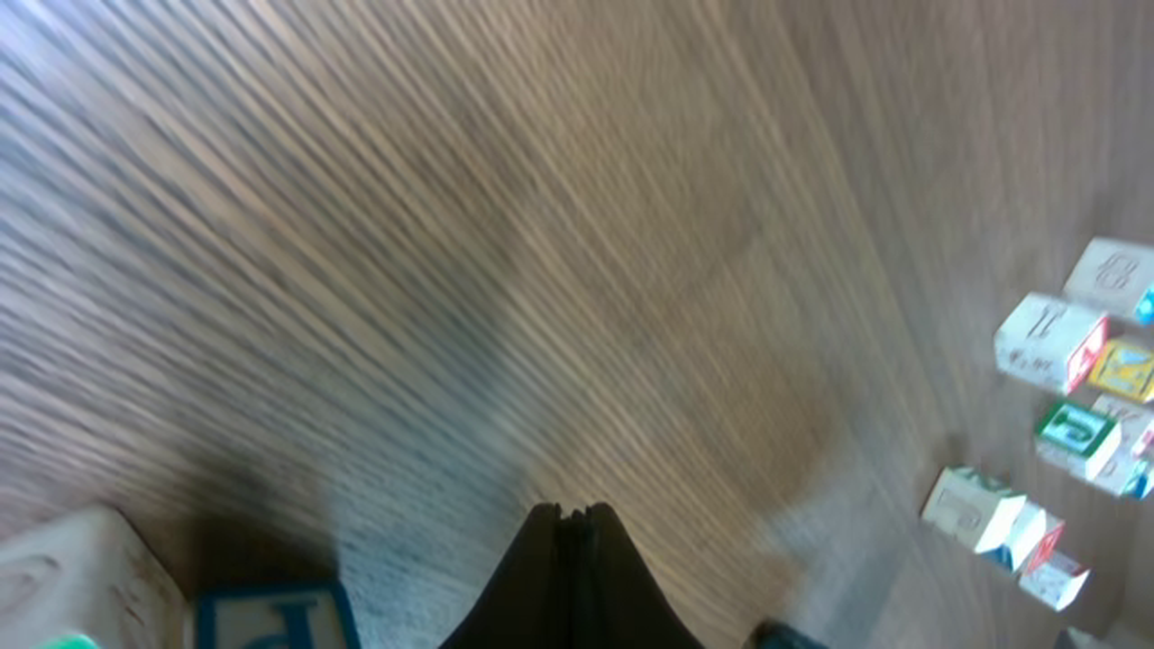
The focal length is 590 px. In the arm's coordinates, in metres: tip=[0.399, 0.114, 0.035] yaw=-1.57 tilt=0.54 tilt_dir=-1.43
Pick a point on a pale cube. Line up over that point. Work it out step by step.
Pale cube: pixel (970, 507)
Where the gripper would land: (467, 404)
Gap right in the image ~ 0.246 m
Gap up in the image ~ -0.119 m
Image right, in the arm's axes = (cos(yaw), sin(yaw)) = (cos(-1.57), sin(-1.57)) = (0.001, -1.000)
Image up, in the arm's axes = (-sin(yaw), cos(yaw)) = (1.000, 0.001)
Move = gap right * image right + gap up * image up = 0.246 * (0.001, -1.000) + (-0.119) * (1.000, 0.001) = (-0.119, -0.246) m
Target = tip + move = (0.399, 0.114) + (-0.119, -0.246) = (0.280, -0.132) m
Distance to move = sqrt((-0.119)**2 + (-0.246)**2) = 0.273 m
Already lined up (within 0.02 m)? 0.273 >= 0.02, so no
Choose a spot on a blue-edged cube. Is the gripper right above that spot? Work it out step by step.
Blue-edged cube: pixel (294, 615)
Where the gripper would land: (467, 404)
Gap right in the image ~ -0.042 m
Gap up in the image ~ -0.033 m
Image right, in the arm's axes = (cos(yaw), sin(yaw)) = (cos(-1.57), sin(-1.57)) = (0.001, -1.000)
Image up, in the arm's axes = (-sin(yaw), cos(yaw)) = (1.000, 0.001)
Move = gap right * image right + gap up * image up = -0.042 * (0.001, -1.000) + (-0.033) * (1.000, 0.001) = (-0.033, 0.042) m
Target = tip + move = (0.399, 0.114) + (-0.033, 0.042) = (0.366, 0.156) m
Distance to move = sqrt((-0.033)**2 + 0.042**2) = 0.053 m
Lined up (within 0.02 m)? 0.053 >= 0.02, so no
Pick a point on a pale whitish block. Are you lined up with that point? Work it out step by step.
Pale whitish block: pixel (1052, 334)
Where the gripper would land: (467, 404)
Gap right in the image ~ 0.264 m
Gap up in the image ~ -0.029 m (measured parallel to the ground, though from here the point appears above the landing spot)
Image right, in the arm's axes = (cos(yaw), sin(yaw)) = (cos(-1.57), sin(-1.57)) = (0.001, -1.000)
Image up, in the arm's axes = (-sin(yaw), cos(yaw)) = (1.000, 0.001)
Move = gap right * image right + gap up * image up = 0.264 * (0.001, -1.000) + (-0.029) * (1.000, 0.001) = (-0.029, -0.264) m
Target = tip + move = (0.399, 0.114) + (-0.029, -0.264) = (0.370, -0.150) m
Distance to move = sqrt((-0.029)**2 + (-0.264)**2) = 0.266 m
Lined up (within 0.02 m)? 0.266 >= 0.02, so no
